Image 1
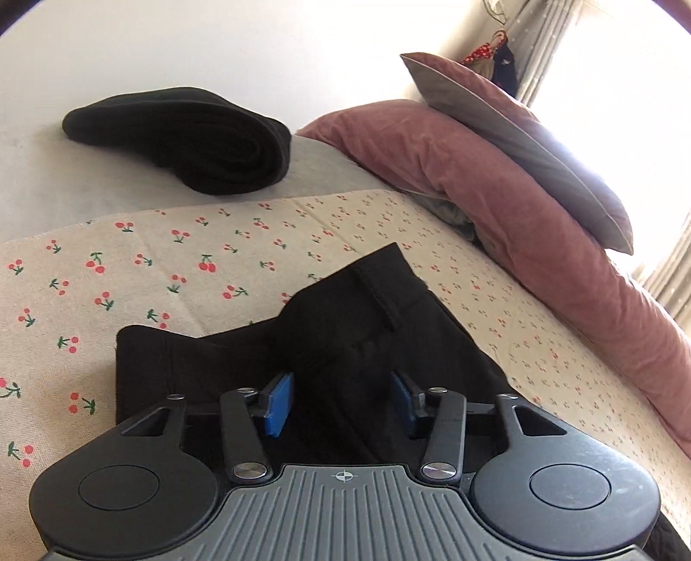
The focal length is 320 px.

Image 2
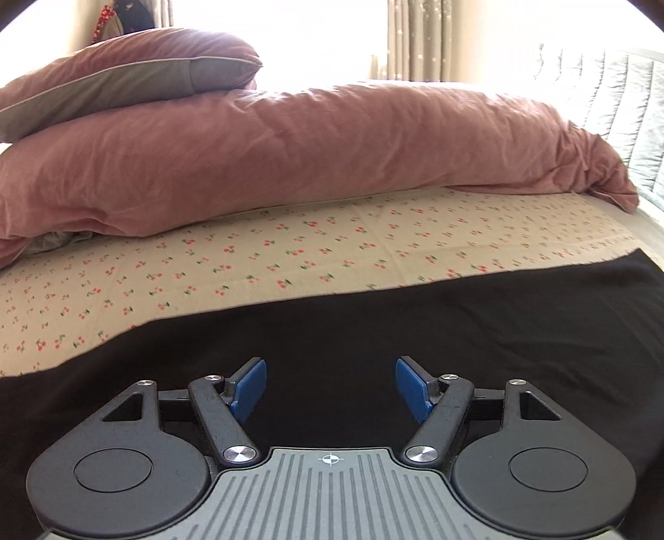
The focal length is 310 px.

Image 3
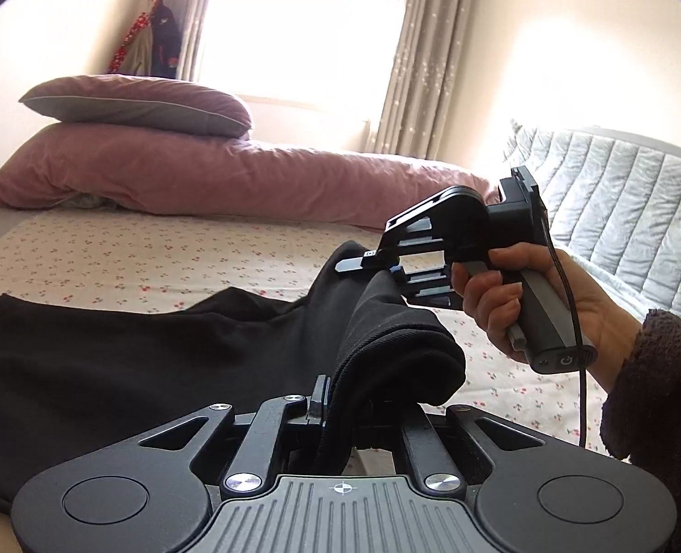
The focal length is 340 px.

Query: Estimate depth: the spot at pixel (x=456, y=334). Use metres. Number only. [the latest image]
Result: 0.437
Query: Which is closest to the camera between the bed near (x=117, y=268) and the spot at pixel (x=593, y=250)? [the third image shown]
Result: bed near (x=117, y=268)
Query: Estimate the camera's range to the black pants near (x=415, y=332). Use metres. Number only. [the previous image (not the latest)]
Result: 0.228
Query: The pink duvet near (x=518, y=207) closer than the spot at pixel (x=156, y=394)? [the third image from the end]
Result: No.
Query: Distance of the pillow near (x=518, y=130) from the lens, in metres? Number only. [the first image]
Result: 0.546
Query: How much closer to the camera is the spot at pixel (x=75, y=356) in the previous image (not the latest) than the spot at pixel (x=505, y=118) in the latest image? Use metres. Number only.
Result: 1.730
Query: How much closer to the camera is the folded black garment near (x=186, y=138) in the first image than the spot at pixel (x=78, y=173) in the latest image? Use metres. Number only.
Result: 0.325
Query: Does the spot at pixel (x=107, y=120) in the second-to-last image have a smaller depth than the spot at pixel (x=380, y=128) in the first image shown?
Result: Yes.
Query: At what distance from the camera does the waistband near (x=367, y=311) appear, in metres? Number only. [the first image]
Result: 0.167
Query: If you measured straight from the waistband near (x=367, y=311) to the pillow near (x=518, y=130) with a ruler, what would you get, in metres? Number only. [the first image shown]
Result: 0.634
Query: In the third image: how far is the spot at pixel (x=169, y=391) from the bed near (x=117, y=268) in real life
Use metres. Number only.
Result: 0.295
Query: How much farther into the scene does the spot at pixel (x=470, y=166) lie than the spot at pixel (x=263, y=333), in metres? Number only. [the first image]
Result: 0.366
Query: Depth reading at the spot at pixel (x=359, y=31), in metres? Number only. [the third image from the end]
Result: 1.110
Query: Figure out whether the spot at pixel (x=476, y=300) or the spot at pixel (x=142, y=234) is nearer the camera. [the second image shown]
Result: spot at pixel (x=476, y=300)
